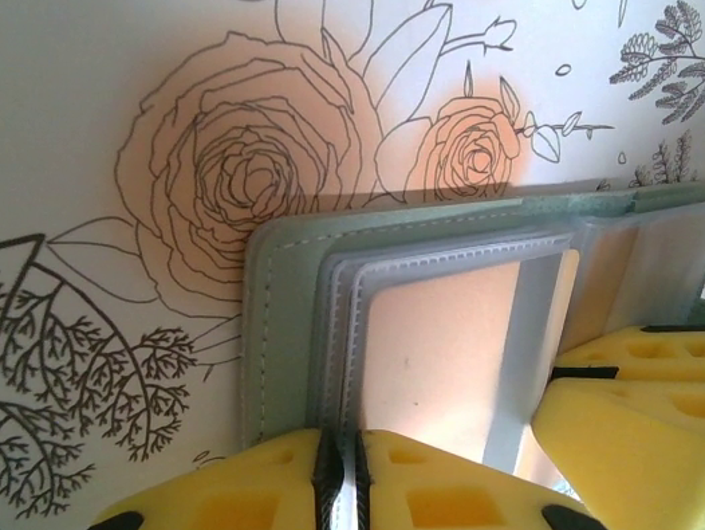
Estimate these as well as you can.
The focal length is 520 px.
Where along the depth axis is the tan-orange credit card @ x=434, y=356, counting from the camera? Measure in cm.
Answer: 9.5 cm.
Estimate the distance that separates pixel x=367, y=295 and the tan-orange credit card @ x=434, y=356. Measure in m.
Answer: 0.022 m.
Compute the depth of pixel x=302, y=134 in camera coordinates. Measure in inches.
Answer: 3.0 in.
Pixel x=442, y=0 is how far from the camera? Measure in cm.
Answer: 8.0 cm.
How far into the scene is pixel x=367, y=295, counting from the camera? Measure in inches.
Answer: 3.2 in.
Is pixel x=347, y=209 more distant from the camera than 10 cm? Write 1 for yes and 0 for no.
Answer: 0
